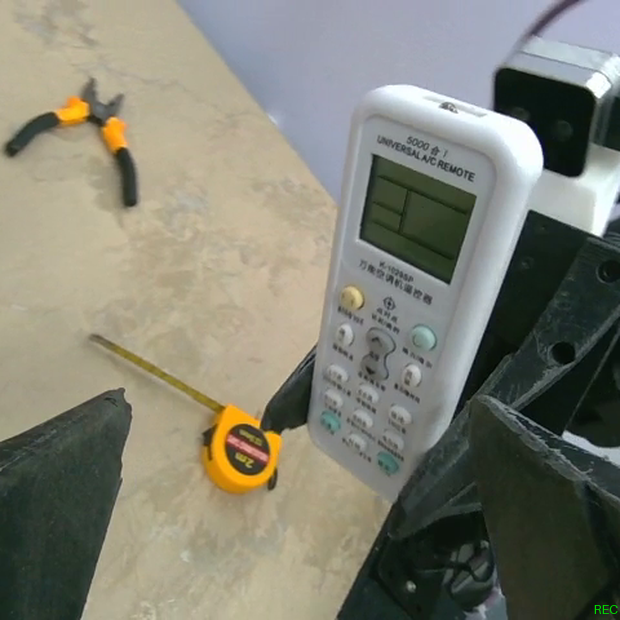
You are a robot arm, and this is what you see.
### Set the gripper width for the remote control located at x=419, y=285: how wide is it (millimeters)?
47

